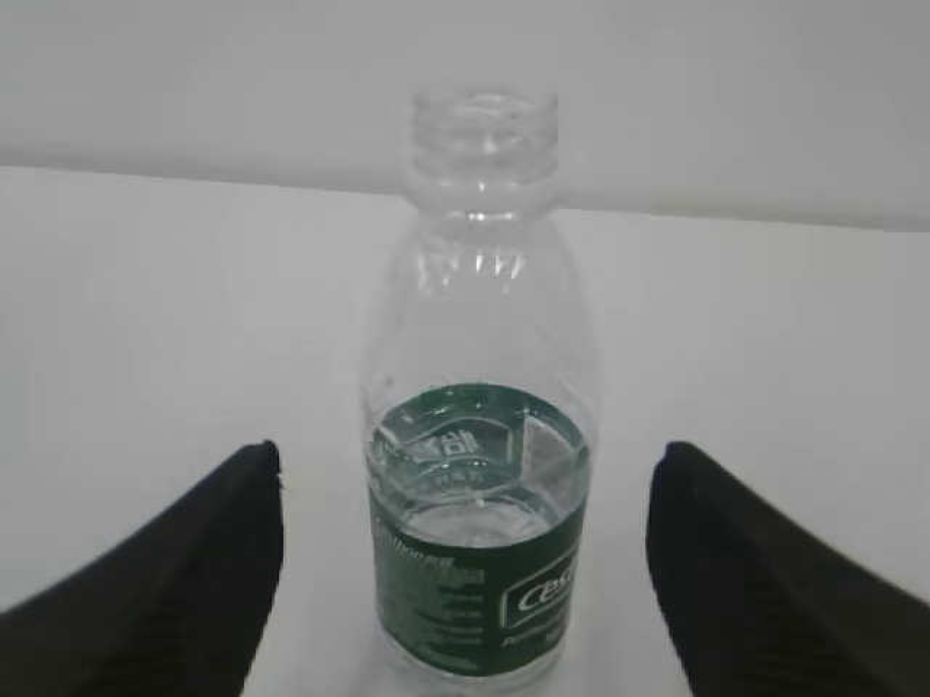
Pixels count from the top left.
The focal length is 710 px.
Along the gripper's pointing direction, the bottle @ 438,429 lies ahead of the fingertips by 38 mm.
